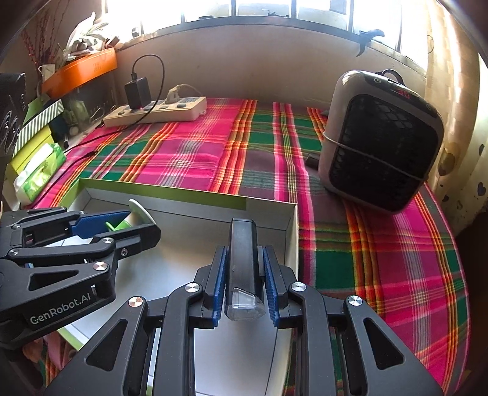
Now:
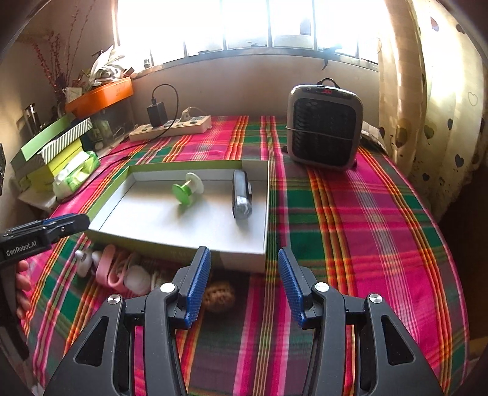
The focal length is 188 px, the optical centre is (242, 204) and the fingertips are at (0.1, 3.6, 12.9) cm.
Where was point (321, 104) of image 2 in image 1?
[392, 112]
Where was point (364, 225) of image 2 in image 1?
[408, 312]
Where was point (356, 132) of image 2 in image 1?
[429, 169]
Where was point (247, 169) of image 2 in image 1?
[255, 209]
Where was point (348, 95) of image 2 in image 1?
[433, 110]
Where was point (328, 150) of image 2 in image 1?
[382, 184]
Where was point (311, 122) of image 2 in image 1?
[369, 138]
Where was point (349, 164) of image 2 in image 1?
[403, 209]
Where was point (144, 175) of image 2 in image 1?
[98, 193]
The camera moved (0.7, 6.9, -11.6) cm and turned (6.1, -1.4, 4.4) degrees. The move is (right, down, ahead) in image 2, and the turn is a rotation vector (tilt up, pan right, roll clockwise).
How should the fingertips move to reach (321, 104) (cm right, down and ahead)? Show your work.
Match in image 1: (392, 112)
Lens distortion: too large to triangulate
Depth ≈ 21.9 cm
Right of the camera ≈ 11.0 cm
Down from the camera ≈ -13.9 cm
Offset = (right, down, depth) - fingertips = (11.0, -13.9, 21.9) - (0.1, 3.6, 12.9) = (10.9, -17.5, 9.0) cm
Is that point where the fingertips would close? no
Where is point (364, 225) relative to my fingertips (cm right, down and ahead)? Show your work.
Match in image 1: (408, 312)
Lens distortion: too large to triangulate
Depth ≈ 19.9 cm
Right of the camera ≈ 15.3 cm
Down from the camera ≈ 2.6 cm
Offset = (right, down, depth) - fingertips = (15.3, 2.6, 19.9) - (0.1, 3.6, 12.9) = (15.2, -1.0, 7.0) cm
Is that point where the fingertips would close? no
